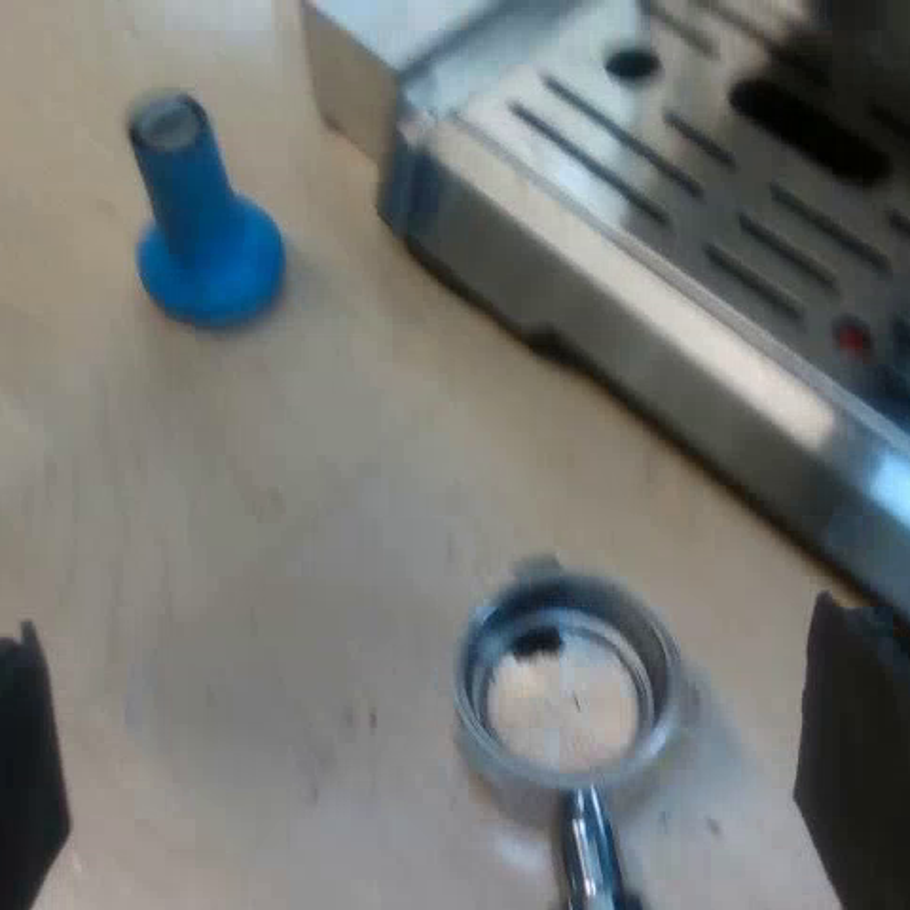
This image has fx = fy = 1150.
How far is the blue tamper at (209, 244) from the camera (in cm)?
39.3
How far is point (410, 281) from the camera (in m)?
0.411
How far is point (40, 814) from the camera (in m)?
0.094
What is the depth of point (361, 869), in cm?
31.4
